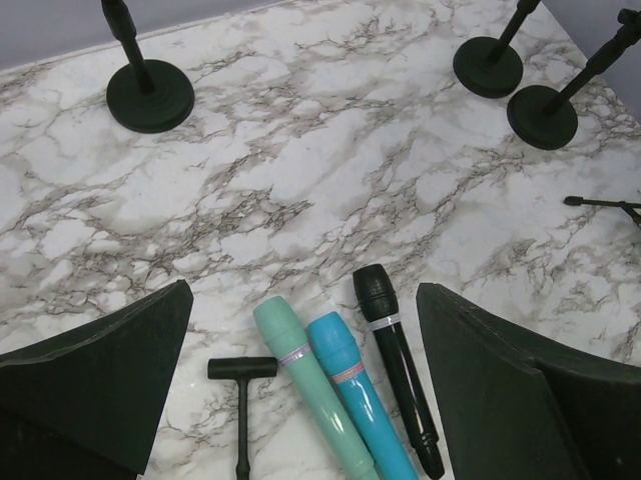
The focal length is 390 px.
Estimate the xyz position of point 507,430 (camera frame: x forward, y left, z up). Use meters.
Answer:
(0.079, -0.037, -0.038)

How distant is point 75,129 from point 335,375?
17.41 inches

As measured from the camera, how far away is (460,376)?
104 millimetres

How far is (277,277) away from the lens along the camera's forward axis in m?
0.469

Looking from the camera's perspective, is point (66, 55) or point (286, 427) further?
point (66, 55)

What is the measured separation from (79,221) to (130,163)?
0.093 meters

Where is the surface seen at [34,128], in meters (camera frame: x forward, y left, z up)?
(0.488, 0.363, 0.147)

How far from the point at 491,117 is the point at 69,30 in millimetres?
600

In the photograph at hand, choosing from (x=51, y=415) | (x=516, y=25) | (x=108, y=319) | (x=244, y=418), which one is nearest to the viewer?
(x=51, y=415)

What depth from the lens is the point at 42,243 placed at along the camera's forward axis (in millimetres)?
445

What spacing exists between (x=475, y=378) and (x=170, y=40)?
0.623 metres

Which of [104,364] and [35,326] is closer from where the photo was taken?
[104,364]

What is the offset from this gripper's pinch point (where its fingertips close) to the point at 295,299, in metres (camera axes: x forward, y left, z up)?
(0.314, 0.026, -0.046)

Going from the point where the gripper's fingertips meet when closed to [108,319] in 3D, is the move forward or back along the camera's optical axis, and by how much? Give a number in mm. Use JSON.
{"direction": "back", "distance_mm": 43}

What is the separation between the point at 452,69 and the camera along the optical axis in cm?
61.1

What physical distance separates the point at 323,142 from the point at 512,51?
35.2 cm

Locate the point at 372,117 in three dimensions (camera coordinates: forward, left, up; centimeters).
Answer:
(56.1, -7.0, 18.3)

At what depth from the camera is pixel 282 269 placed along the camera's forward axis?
473mm

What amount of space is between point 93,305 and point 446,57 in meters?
0.609

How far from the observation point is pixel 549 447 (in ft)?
0.215

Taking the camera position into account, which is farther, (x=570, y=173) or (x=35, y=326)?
(x=570, y=173)

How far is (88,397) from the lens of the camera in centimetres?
8.4

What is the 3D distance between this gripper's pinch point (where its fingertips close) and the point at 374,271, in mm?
304

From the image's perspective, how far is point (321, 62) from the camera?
58.1cm

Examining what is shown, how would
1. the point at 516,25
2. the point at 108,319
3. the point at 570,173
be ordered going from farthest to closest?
the point at 570,173
the point at 516,25
the point at 108,319

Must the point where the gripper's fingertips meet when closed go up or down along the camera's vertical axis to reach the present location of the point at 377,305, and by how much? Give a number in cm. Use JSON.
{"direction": "down", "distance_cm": 4.8}

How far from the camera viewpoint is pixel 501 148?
0.575 metres
